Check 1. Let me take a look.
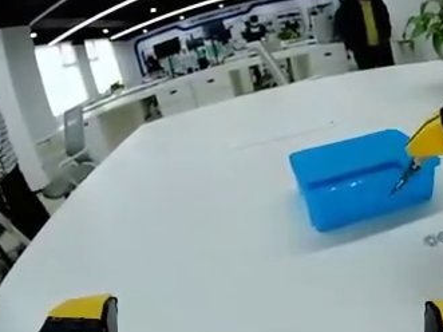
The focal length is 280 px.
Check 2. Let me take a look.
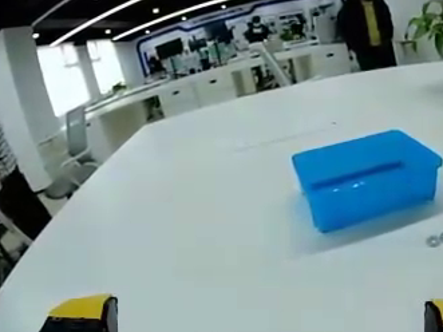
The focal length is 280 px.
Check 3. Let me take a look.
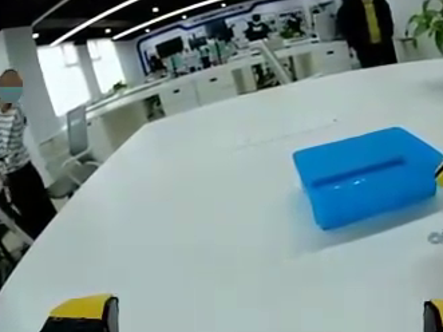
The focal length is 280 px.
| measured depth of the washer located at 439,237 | 22 centimeters |
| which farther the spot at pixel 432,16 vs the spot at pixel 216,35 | the spot at pixel 216,35 |
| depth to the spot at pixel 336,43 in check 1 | 246 centimeters |
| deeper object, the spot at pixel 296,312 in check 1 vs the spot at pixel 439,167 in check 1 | the spot at pixel 439,167 in check 1 |
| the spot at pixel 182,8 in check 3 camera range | 499 centimeters |
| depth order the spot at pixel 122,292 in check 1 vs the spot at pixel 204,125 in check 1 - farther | the spot at pixel 204,125 in check 1 |
